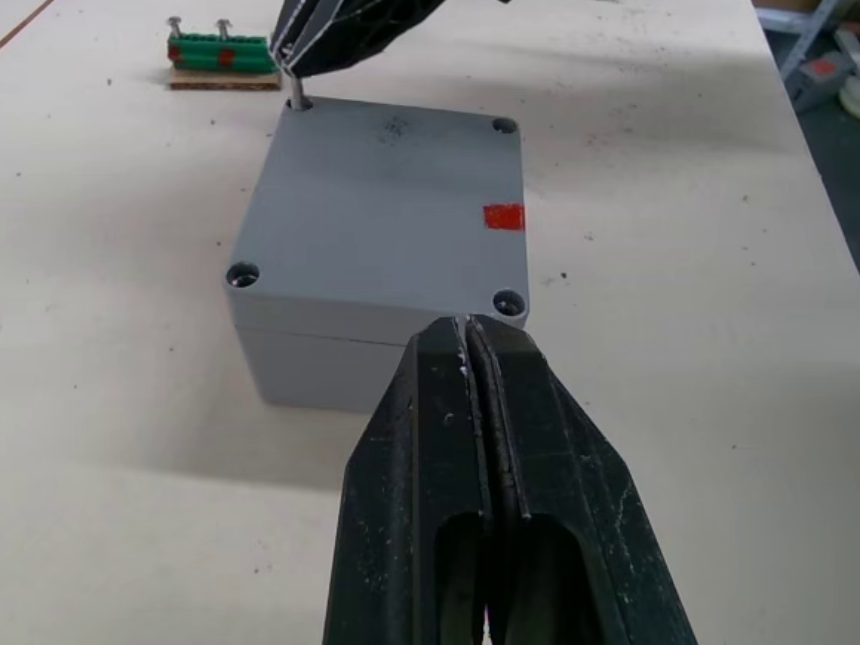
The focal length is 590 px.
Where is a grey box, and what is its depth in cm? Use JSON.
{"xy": [384, 223], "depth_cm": 14.4}
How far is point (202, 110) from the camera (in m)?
0.26
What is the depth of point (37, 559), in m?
0.14
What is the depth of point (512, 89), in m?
0.28
